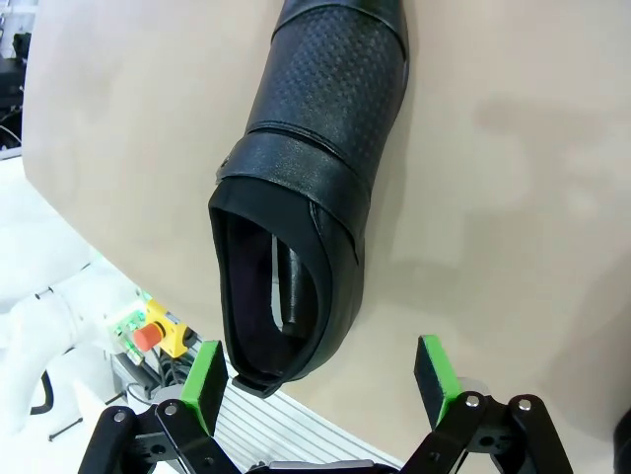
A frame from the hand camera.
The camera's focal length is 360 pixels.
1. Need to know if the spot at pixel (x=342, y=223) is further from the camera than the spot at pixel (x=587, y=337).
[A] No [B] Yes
[A]
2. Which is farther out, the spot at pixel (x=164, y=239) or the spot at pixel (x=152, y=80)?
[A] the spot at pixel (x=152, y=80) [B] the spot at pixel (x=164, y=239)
[B]
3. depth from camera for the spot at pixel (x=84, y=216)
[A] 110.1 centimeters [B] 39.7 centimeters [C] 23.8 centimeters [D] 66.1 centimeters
[B]
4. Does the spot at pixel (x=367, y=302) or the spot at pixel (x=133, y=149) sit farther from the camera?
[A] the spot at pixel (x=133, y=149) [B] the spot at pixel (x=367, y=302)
[A]
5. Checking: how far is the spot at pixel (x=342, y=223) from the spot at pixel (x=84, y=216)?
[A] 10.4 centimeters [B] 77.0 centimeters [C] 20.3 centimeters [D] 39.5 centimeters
[D]
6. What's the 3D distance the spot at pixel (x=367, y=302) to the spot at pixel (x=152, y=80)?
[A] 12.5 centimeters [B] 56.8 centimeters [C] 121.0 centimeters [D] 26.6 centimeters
[D]
